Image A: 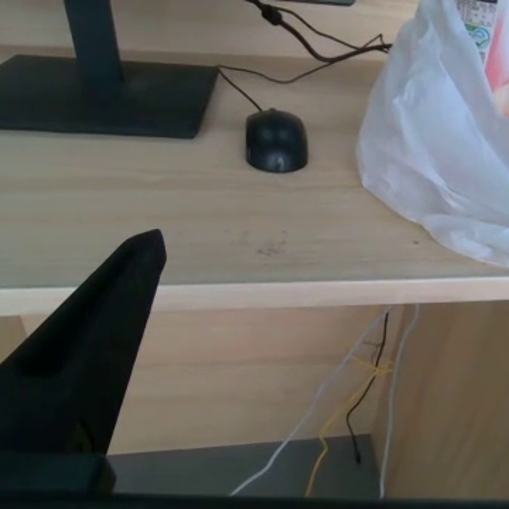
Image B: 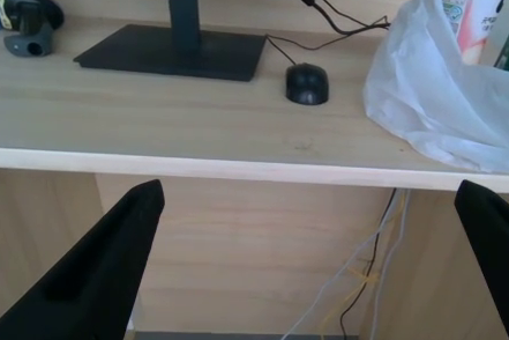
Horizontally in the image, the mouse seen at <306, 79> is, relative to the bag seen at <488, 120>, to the left.
